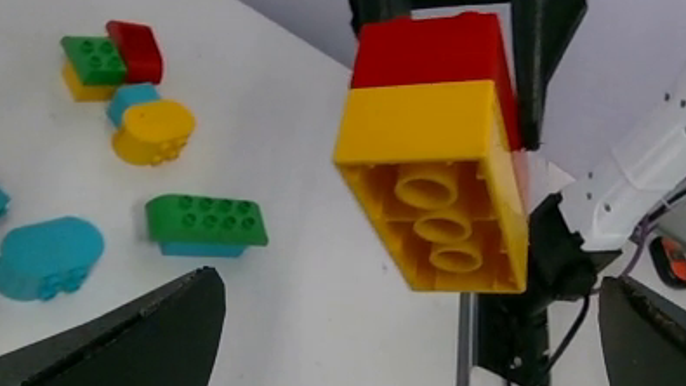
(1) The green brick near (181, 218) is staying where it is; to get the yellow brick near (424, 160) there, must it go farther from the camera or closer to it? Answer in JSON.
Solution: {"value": "farther"}
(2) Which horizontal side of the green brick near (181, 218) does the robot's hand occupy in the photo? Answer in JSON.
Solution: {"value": "right"}
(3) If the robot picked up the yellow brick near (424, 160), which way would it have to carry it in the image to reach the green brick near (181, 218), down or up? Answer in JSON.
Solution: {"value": "down"}
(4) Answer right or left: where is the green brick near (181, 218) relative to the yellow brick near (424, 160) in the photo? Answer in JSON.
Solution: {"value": "left"}
